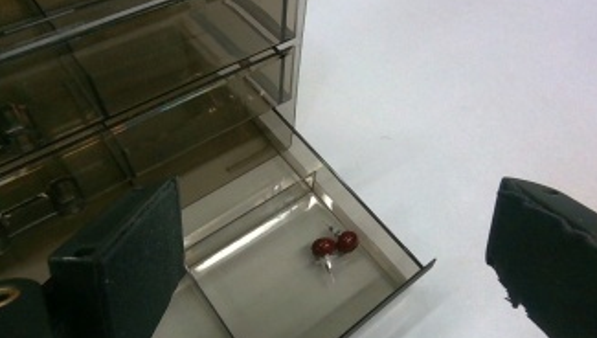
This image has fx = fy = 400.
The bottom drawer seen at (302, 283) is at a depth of 17.7 cm.
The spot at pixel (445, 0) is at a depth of 31.7 cm.
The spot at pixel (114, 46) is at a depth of 11.6 cm.
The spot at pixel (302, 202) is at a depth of 20.0 cm.
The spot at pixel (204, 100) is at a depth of 15.5 cm.
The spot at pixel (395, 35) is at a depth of 28.6 cm.
